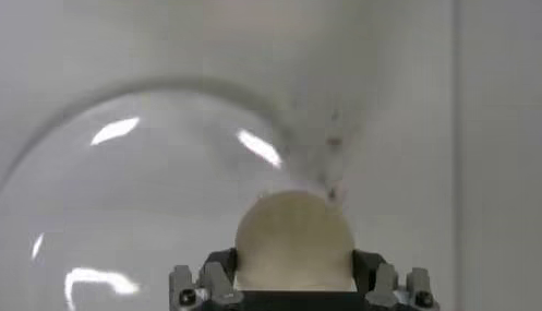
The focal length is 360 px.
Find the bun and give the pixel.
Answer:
[293, 240]

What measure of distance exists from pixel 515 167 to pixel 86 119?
39.5cm

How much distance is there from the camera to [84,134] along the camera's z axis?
32.8 cm

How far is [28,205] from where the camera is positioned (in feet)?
1.039

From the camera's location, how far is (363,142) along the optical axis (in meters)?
0.390

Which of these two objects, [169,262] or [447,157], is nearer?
[169,262]

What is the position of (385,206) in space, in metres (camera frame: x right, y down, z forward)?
(0.126, 0.057, 0.388)

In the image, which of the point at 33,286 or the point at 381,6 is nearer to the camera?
the point at 33,286

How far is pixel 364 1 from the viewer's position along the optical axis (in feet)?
1.321

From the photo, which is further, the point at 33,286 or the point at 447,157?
the point at 447,157

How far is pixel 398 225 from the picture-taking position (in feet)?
1.276

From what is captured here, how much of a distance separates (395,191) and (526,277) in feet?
0.463

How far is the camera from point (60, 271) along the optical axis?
324 mm

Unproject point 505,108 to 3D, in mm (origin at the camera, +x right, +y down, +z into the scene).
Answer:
(226, -45, 340)

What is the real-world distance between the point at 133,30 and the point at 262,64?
0.428 feet

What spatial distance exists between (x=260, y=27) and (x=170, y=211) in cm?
20.8

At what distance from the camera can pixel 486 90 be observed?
36.6cm

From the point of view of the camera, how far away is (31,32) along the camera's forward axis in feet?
1.118
